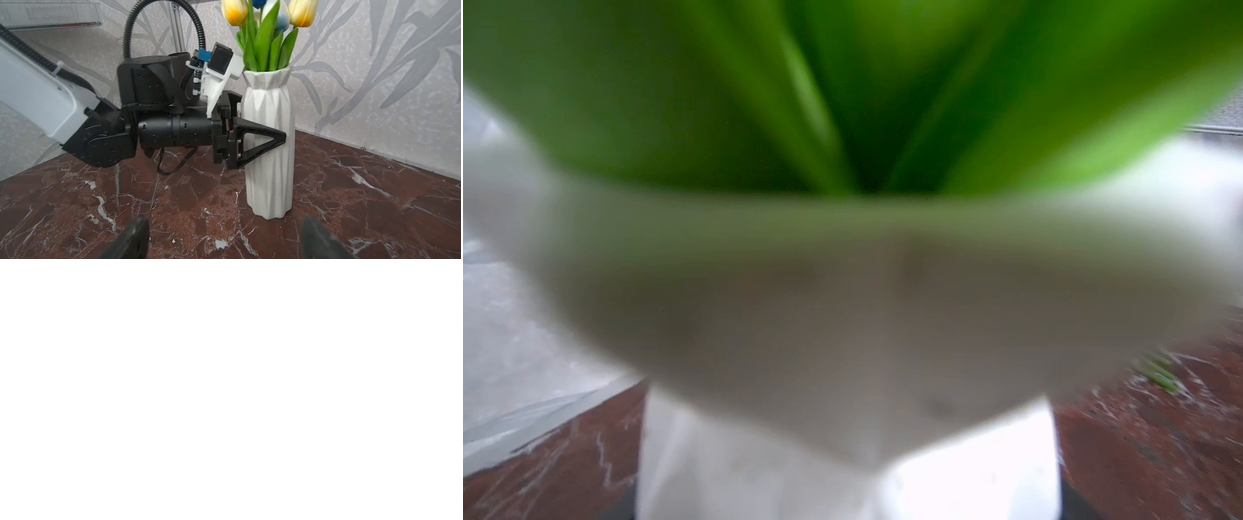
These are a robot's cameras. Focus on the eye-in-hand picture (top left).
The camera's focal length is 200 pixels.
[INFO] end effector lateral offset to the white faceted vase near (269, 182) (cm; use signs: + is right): +8
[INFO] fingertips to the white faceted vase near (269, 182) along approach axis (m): 0.17
